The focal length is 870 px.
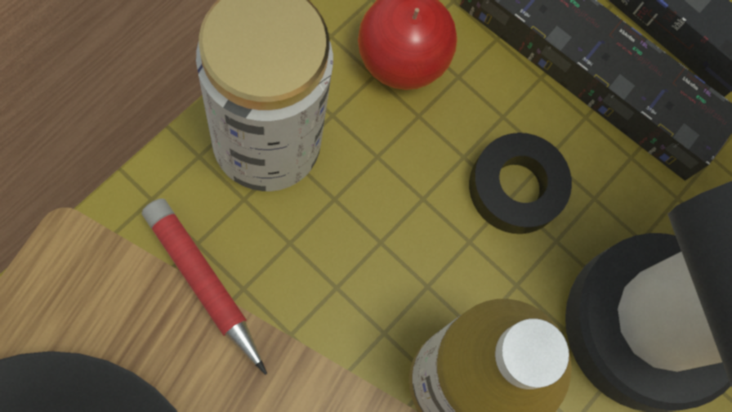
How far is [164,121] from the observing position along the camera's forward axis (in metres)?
1.28

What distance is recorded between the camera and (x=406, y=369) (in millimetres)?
539

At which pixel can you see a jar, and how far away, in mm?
(265, 88), 422 mm

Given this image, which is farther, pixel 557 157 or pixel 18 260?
pixel 557 157

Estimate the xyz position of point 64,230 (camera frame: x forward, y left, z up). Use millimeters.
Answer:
(541, 188, -15)

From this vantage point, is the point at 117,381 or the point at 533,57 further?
the point at 533,57

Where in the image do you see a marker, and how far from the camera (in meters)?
(201, 278), 0.524 meters

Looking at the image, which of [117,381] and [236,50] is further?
[117,381]

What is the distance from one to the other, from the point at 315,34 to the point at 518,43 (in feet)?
0.70

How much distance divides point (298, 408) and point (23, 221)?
824 mm

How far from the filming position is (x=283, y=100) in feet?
1.40

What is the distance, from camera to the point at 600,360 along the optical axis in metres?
0.52

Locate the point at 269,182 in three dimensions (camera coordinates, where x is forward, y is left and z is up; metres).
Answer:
(0.538, 0.060, 0.014)

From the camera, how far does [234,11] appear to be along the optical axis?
16.99 inches

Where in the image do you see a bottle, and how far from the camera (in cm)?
[493,362], 40.3 cm

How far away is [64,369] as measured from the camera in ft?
1.64

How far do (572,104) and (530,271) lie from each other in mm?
124

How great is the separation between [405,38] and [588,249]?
0.18 meters

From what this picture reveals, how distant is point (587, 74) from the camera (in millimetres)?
572

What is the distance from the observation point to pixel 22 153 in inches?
48.93
